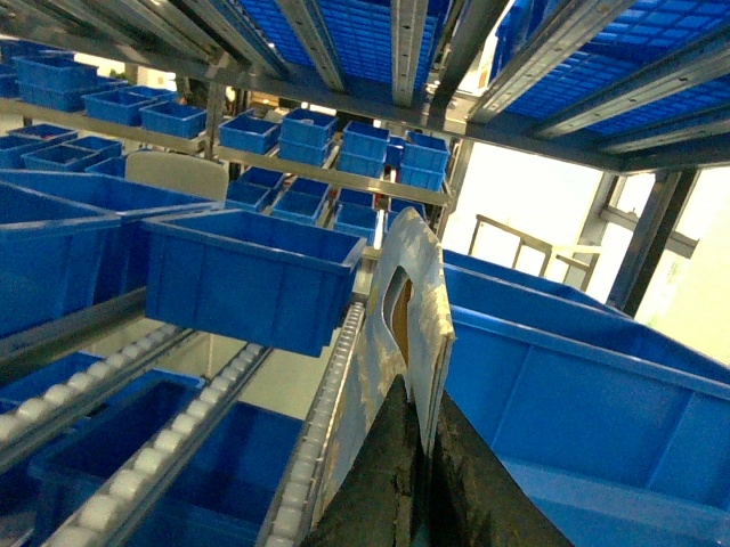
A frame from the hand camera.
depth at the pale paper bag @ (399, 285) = 12.9cm
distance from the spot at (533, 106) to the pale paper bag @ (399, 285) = 85.1cm
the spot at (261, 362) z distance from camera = 75.9cm
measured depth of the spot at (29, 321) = 56.9cm
